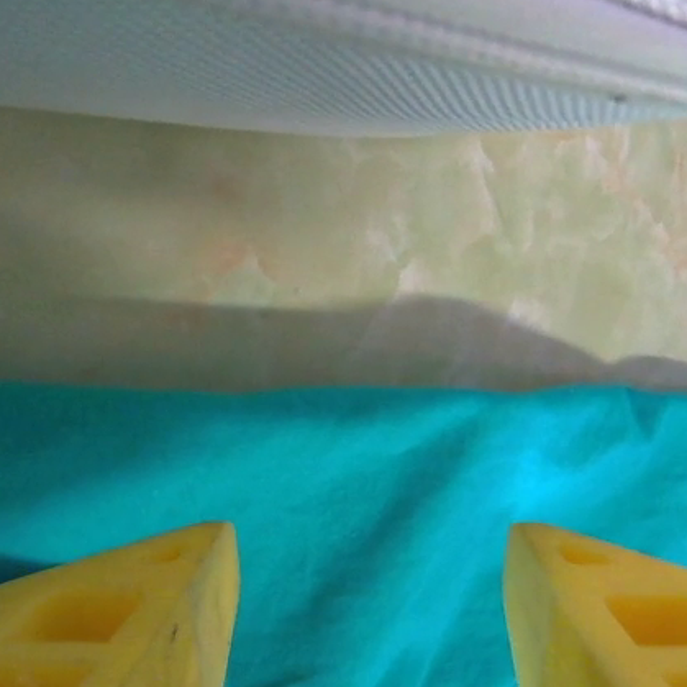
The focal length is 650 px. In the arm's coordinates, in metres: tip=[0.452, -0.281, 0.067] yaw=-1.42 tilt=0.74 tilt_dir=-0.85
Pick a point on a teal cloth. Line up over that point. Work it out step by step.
Teal cloth: pixel (371, 500)
Where the gripper would land: (267, 452)
Gap right in the picture ≈ 0.024 m
Gap up in the picture ≈ -0.016 m
Picture right, in the arm's axes = (cos(yaw), sin(yaw)) = (cos(-1.42), sin(-1.42)) = (0.150, -0.989)
Picture up, in the arm's axes = (-sin(yaw), cos(yaw)) = (0.989, 0.150)
Move = gap right * picture right + gap up * picture up = 0.024 * (0.150, -0.989) + (-0.016) * (0.989, 0.150) = (-0.012, -0.026) m
New position = tip + move = (0.452, -0.281) + (-0.012, -0.026) = (0.440, -0.307) m
Distance to move = sqrt((-0.012)^2 + (-0.026)^2) = 0.029 m
Lined up to begin with (within 0.02 m)? 0.029 >= 0.02, so no
